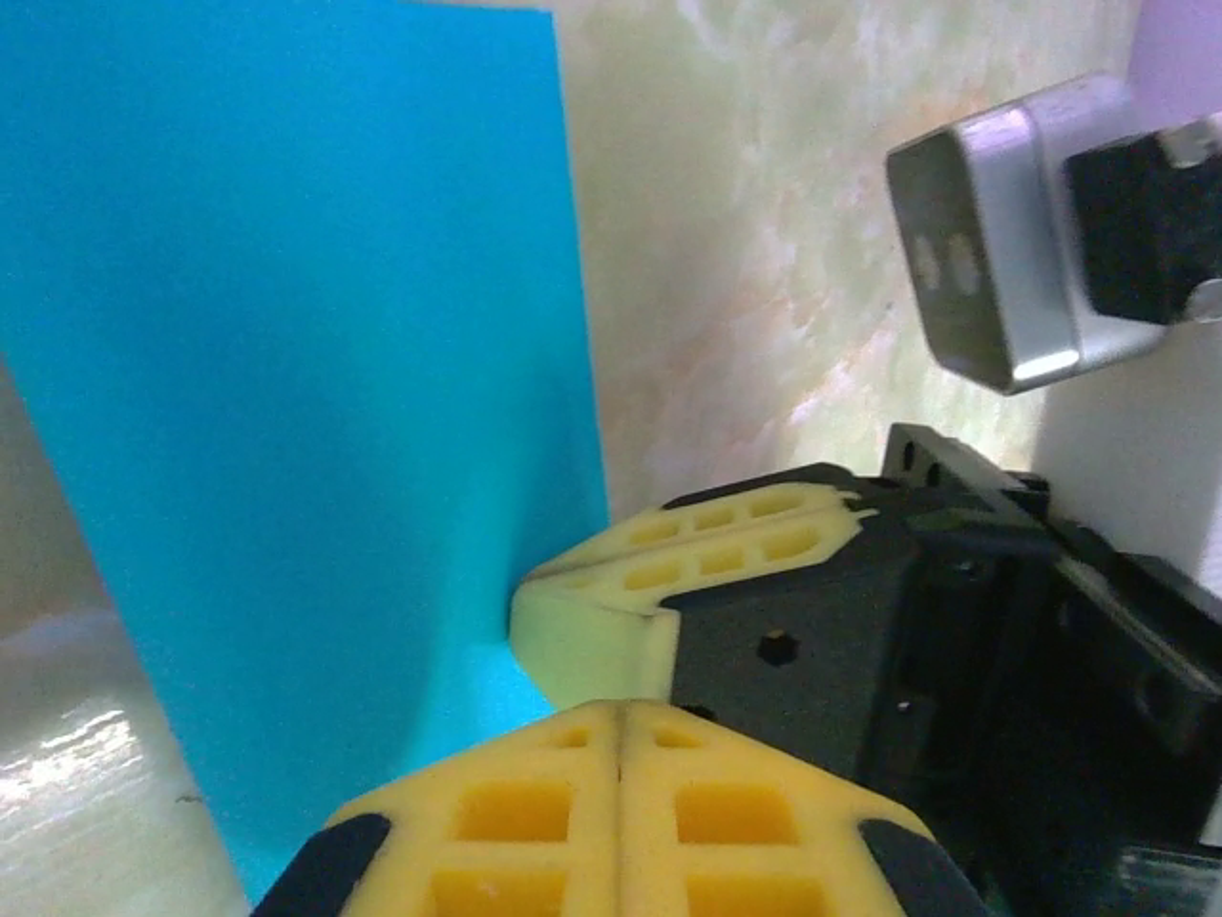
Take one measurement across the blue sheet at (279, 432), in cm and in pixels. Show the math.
Actual span ≈ 8.7 cm
Opposite edges: (53, 457), (592, 399)
Span in pixels = √((592 − 53)² + (457 − 399)²) = 542 px
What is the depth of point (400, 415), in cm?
11.5
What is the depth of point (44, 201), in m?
0.077
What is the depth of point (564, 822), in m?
0.072
